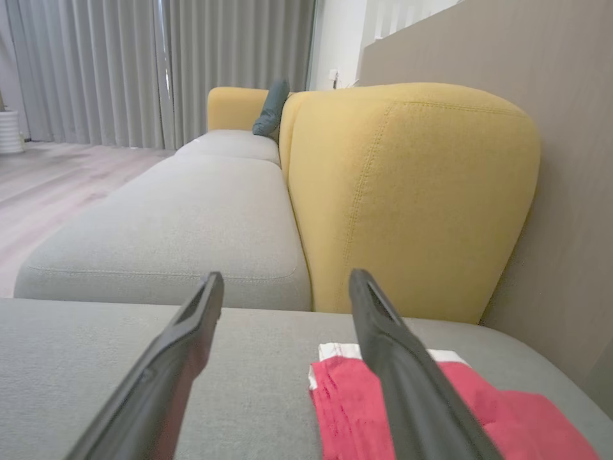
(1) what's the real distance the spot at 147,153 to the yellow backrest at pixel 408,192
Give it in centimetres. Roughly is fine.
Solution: 348 centimetres
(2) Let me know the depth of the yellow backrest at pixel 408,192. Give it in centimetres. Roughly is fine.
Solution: 48 centimetres
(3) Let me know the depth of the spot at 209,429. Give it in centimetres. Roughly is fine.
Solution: 24 centimetres
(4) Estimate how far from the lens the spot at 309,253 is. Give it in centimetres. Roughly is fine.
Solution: 70 centimetres
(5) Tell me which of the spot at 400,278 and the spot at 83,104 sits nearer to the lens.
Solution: The spot at 400,278
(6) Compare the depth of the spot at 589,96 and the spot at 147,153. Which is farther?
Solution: The spot at 147,153
